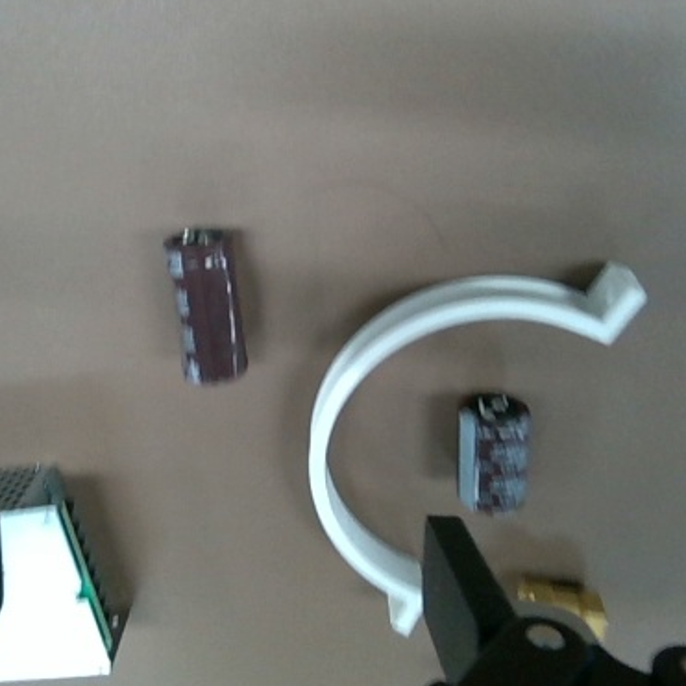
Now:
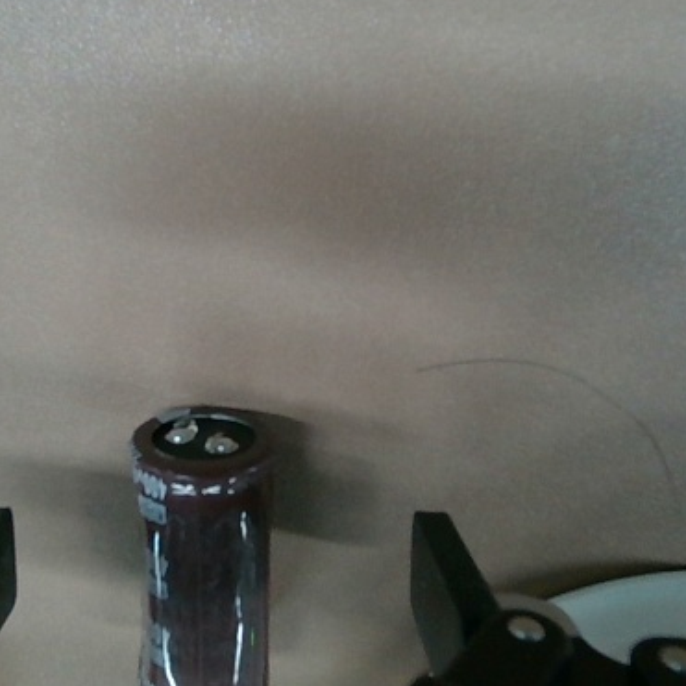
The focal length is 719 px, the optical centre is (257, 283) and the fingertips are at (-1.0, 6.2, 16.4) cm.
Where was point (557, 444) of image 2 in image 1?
[379, 225]
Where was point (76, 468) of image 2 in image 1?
[133, 281]
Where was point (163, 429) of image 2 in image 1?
[178, 239]
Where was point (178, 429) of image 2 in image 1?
[185, 238]
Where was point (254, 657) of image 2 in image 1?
[236, 346]
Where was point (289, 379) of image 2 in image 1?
[238, 209]
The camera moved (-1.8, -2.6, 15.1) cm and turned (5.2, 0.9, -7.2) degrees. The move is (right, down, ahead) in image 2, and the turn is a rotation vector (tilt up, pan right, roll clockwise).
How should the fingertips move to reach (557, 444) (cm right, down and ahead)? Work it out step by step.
Same point in image 1: (379, 225)
Lens distortion: small
Corrected for the turn = (379, 225) rotated by (-5.2, -0.9, 7.2) degrees = (369, 305)
Disparity in x = 369 - 557 = -188 px
Pixels from centre = 369 - 257 = 112 px
Depth = (focal length * move right - pixels from centre * move ahead) / disparity = (719 * (-1.8) - 112 * 15.1) / (-188) = (-1294.2 - 1691.2) / (-188) = -2985.4 / (-188) = 15.9 cm
Right of the camera = (x - centre x) * depth / focal length = (557 - 257) * 15.9 / 719 = 6.6 cm
Down from the camera = (y - centre y) * depth / focal length = (444 - 283) * 15.9 / 719 = 3.6 cm
From the fingertips = (right, down, depth) - fingertips = (6.6, 3.6, 15.9) - (-1.0, 6.2, 16.4) = (7.6, -2.6, -0.5) cm
If I closed now, would that point be between the fingertips? no
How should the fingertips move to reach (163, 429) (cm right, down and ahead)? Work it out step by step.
Same point in image 1: (178, 239)
Lens distortion: small
Corrected for the turn = (178, 239) rotated by (-5.2, -0.9, 7.2) degrees = (169, 294)
Disparity in y = 294 - 429 = -135 px
Pixels from centre = 294 - 283 = 11 px
Depth = (focal length * move down - pixels from centre * move ahead) / disparity = (719 * (-2.6) - 11 * 15.1) / (-135) = (-1869.4 - 166.1) / (-135) = -2035.5 / (-135) = 15.1 cm
Right of the camera = (x - centre x) * depth / focal length = (163 - 257) * 15.1 / 719 = -2.0 cm
Down from the camera = (y - centre y) * depth / focal length = (429 - 283) * 15.1 / 719 = 3.1 cm
From the fingertips = (right, down, depth) - fingertips = (-2.0, 3.1, 15.1) - (-1.0, 6.2, 16.4) = (-1.0, -3.1, -1.3) cm
If I closed now, would that point be between the fingertips? no
